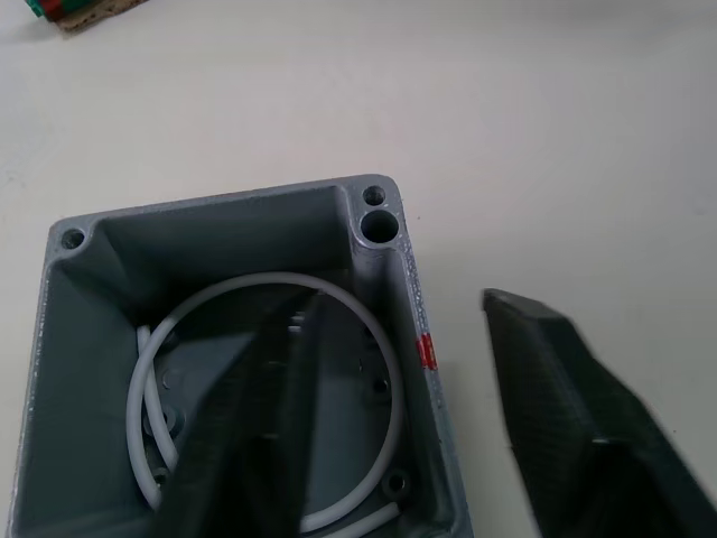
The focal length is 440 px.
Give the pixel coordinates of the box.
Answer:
[236, 359]

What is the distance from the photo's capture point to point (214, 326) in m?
0.118

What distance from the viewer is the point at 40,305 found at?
0.090 metres

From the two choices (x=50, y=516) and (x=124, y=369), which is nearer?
(x=50, y=516)

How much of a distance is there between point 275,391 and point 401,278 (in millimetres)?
35

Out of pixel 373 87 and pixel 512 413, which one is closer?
pixel 512 413

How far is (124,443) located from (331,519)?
0.165ft

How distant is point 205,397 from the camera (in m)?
0.065

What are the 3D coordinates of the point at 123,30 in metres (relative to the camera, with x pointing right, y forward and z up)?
(-0.091, 0.170, 0.093)

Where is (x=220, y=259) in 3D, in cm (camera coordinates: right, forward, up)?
(-3.4, 11.0, 0.2)

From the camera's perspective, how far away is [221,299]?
12.0 cm

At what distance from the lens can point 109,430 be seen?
9.7 cm

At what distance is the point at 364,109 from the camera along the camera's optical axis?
0.150 metres

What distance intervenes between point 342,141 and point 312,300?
0.071 m

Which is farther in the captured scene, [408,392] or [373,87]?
[373,87]

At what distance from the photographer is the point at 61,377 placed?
8.7 cm

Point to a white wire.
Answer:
[397,405]

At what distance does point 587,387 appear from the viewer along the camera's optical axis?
0.062m

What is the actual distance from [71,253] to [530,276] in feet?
0.371
